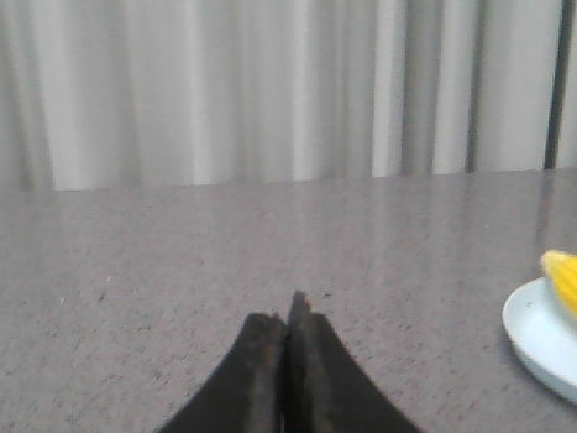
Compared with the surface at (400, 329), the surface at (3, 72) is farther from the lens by 307 millimetres.
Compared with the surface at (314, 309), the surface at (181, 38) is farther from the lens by 274 millimetres.
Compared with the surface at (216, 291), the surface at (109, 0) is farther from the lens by 229 millimetres.
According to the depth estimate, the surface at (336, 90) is 798 millimetres from the camera.
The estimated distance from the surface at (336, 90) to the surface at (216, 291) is 392 millimetres.
